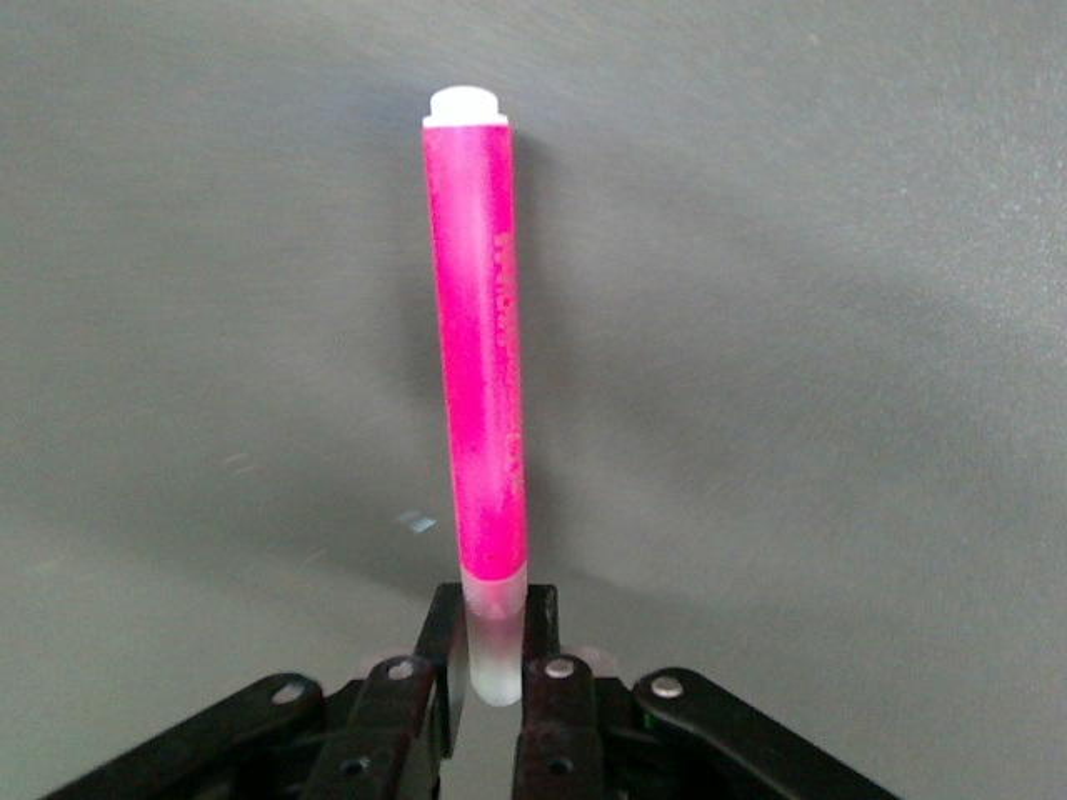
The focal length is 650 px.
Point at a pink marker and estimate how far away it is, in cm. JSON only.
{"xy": [464, 129], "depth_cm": 11.2}
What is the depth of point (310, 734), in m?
0.107
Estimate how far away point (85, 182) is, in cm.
15.2
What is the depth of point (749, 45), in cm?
12.7
